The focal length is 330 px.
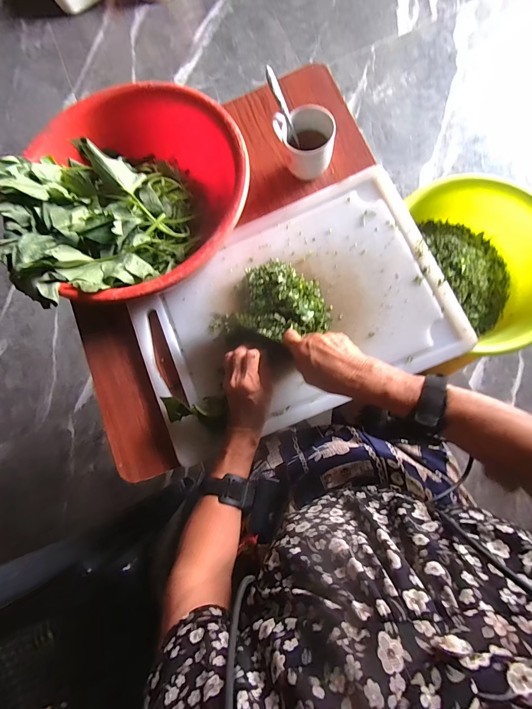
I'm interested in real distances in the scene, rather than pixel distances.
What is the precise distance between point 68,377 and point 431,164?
54.87 inches

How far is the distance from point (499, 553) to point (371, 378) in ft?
0.60

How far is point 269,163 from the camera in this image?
0.59 m

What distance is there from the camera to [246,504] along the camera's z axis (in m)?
0.44

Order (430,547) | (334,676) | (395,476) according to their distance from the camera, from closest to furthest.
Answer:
(334,676)
(430,547)
(395,476)

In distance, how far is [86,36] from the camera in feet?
4.17

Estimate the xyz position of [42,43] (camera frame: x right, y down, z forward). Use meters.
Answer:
(-0.863, -1.203, 1.258)

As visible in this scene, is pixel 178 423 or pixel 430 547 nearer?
pixel 430 547

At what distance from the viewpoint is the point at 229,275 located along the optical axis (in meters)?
0.54

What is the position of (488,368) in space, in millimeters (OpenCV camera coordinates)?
(684, 44, 1002)

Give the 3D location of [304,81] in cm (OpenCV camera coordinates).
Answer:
(7.1, -50.3, 60.1)

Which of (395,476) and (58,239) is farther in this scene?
(58,239)

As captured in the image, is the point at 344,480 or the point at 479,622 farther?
the point at 344,480

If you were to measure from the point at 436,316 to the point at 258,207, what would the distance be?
1.142 ft

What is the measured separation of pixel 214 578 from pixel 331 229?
514 millimetres

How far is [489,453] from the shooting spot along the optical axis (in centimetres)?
34.1

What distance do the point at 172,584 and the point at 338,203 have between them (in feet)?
1.89

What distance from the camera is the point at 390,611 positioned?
0.20 meters

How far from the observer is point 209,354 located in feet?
1.73

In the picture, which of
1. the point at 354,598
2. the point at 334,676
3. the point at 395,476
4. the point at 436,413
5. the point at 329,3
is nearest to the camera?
the point at 334,676

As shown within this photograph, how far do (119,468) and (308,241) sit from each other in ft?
1.55

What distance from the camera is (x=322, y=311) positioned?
0.51m

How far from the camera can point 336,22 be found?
1.21 m
